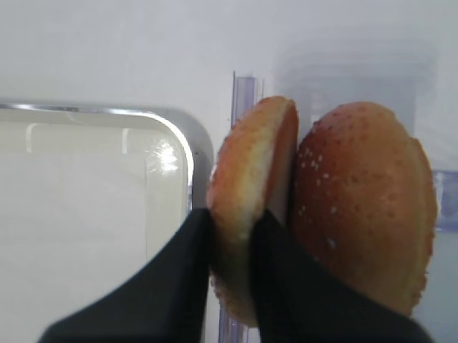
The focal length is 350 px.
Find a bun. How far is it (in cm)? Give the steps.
Pixel: (365, 209)
Endpoints: (292, 197), (436, 214)
Span in the image = √((436 − 292)² + (214 − 197)²) = 145 px
Actual span ≈ 4.9 cm
Distance = focal length × actual span ÷ span in the image = 350 × 4.9 ÷ 145 = 11.8 cm
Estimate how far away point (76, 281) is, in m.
0.219
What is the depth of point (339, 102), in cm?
19.8
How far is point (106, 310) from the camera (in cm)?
6.2
